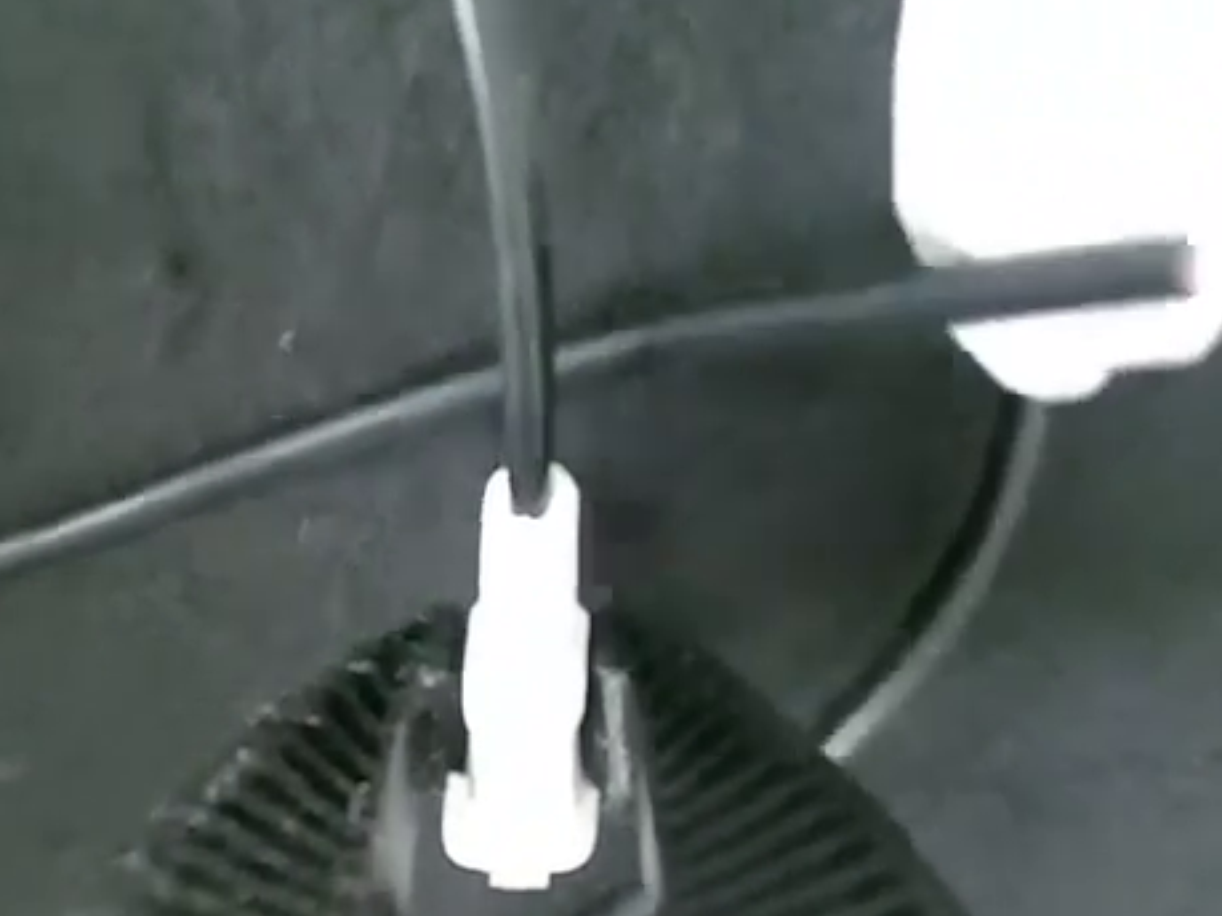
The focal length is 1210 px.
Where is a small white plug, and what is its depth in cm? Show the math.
Pixel: (520, 813)
Opposite edges: (464, 677), (587, 677)
Span in pixels = 587 − 464 = 123 px
Actual span ≈ 1.2 cm
Distance = focal length × actual span ÷ span in pixels = 1210 × 1.2 ÷ 123 = 11.8 cm
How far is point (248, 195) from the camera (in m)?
0.11
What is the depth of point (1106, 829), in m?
0.16
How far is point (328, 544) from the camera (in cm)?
13.4
